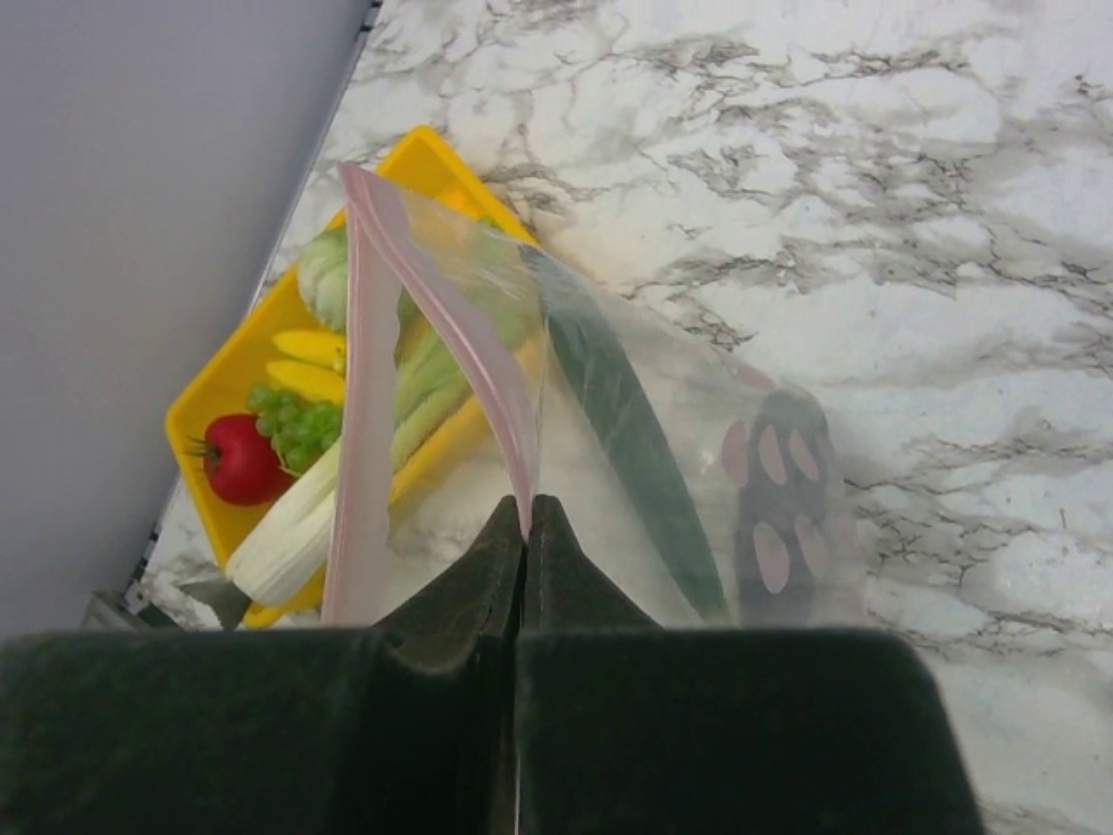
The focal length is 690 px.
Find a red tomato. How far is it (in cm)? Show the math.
Pixel: (246, 470)
Opposite edges: (209, 481), (268, 444)
Size in pixels = sqrt((268 - 209)^2 + (481 - 444)^2) = 70 px
Real size: about 5.9 cm
Depth = focal length * real size / size in pixels = 690 * 5.9 / 70 = 58.2 cm
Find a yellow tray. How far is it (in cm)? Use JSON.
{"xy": [423, 164], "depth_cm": 58.3}
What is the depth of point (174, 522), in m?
0.704
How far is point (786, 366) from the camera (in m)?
0.451
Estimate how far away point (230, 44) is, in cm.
67.1
